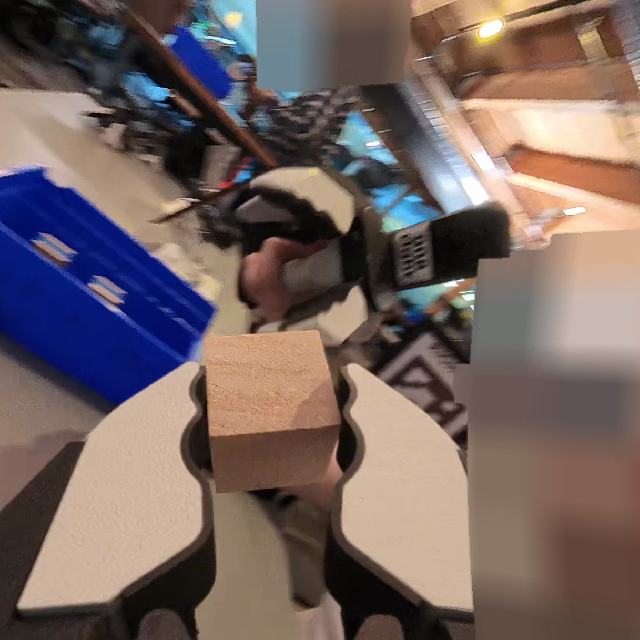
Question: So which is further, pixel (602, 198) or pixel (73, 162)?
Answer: It would be pixel (602, 198).

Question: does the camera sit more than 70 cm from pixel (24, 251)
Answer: no

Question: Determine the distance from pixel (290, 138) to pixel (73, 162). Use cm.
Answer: Straight line: 137.2 cm.

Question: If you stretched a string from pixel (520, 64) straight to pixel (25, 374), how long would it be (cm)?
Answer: The distance is about 614.7 cm.

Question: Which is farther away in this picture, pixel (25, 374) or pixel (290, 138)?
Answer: Pixel (290, 138) is farther.

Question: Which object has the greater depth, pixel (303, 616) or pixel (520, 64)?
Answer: It would be pixel (520, 64).

